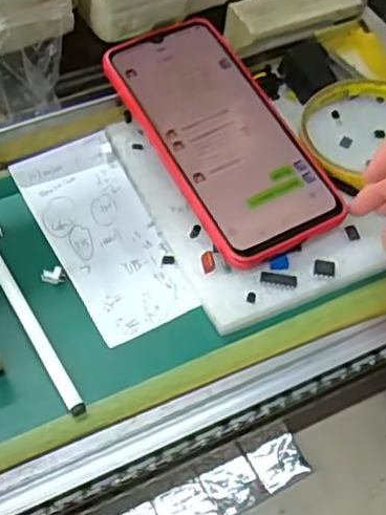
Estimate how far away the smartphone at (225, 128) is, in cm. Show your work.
Edge pixels: (152, 30), (292, 250)
Actual size across the line of sight ≈ 15.2 cm
Apparent size = √((292 - 152)² + (250 - 30)²) = 261 px
Focal length ≈ 650 px
Distance = focal length · actual size / apparent size = 650 · 15.2 / 261 = 37.9 cm
